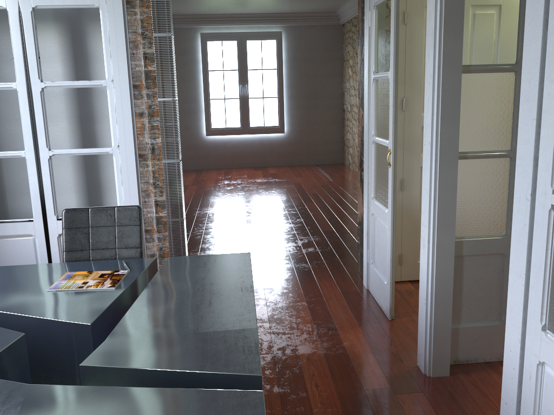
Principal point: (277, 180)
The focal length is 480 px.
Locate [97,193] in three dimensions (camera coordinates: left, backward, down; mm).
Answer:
(1319, -3511, 95)

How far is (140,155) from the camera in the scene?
3130 millimetres

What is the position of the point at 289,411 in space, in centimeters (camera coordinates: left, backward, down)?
(-6, -230, 111)

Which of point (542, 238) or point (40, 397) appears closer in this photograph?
point (40, 397)

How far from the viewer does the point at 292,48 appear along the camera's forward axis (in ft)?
31.1

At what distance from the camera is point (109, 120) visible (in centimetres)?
343

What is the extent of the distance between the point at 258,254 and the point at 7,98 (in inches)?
96.0

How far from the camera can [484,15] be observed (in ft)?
7.64

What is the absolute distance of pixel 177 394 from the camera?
54.5 inches

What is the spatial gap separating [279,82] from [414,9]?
6.16m

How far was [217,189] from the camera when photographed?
7.64 m

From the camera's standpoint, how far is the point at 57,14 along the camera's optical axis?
3269 mm

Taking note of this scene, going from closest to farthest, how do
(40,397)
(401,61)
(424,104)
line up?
(40,397) < (424,104) < (401,61)

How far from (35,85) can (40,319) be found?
170 cm

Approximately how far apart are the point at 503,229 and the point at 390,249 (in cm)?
74

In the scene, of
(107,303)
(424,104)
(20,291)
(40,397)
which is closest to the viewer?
(40,397)

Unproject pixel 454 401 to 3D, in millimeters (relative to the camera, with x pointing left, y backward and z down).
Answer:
(-868, -2340, 1078)

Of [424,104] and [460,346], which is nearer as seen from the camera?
[424,104]

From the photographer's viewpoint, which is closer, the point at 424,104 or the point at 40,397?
the point at 40,397

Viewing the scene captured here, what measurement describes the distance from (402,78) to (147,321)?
2.53 metres

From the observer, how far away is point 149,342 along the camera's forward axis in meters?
1.68

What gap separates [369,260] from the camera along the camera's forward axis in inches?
141

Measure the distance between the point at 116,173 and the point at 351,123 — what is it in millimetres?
6538
